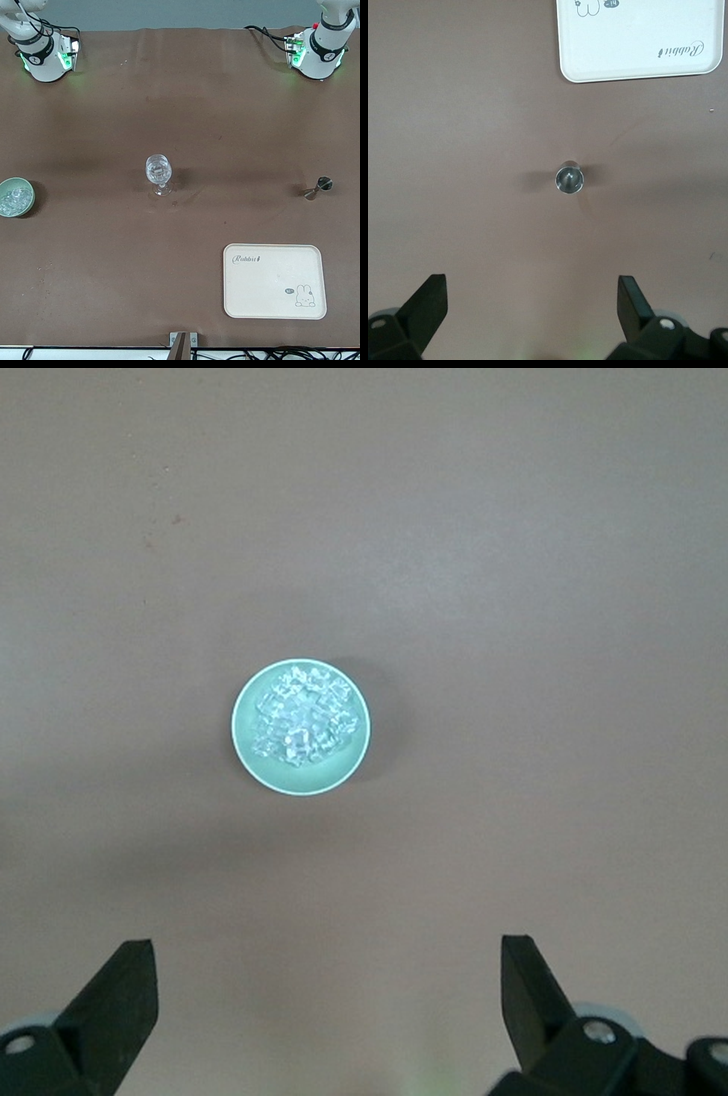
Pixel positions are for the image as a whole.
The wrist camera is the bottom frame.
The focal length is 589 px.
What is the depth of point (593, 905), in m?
0.658
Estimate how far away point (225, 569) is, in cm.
59.7
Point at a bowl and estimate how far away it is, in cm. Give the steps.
Pixel: (253, 749)
Edge pixels: (252, 678), (350, 775)
Span in the image = √((350 - 252)² + (775 - 678)²) = 138 px
Physical span ≈ 13.5 cm
Distance from the camera = focal length × physical span / span in the image = 589 × 13.5 / 138 = 57.6 cm
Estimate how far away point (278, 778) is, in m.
0.593
